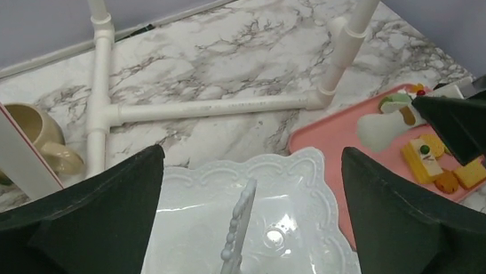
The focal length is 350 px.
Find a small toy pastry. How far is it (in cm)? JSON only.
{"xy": [447, 183], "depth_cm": 55.4}
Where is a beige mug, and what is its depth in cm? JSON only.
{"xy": [40, 128], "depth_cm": 44.6}
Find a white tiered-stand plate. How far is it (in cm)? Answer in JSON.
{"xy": [298, 266], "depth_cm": 21.3}
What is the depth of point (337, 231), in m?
0.225
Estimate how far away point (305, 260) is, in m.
0.216
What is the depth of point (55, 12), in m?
0.568
